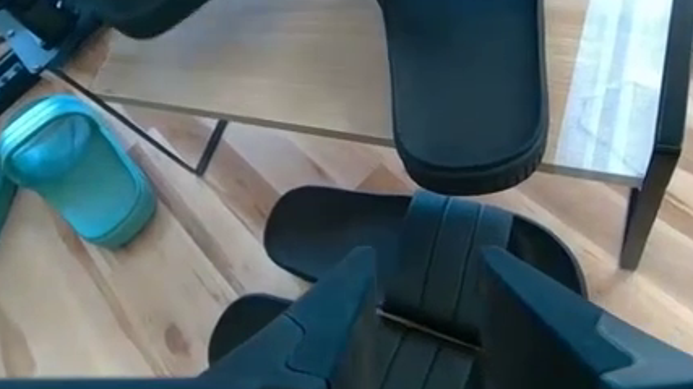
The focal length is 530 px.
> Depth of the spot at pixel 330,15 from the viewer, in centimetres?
about 36.7 cm
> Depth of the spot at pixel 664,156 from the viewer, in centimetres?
about 22.2 cm
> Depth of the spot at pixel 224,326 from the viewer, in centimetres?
about 43.6 cm
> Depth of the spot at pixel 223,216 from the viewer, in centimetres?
about 50.7 cm
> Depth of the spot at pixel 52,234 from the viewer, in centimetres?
about 57.2 cm
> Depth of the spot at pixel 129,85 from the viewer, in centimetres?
about 40.9 cm
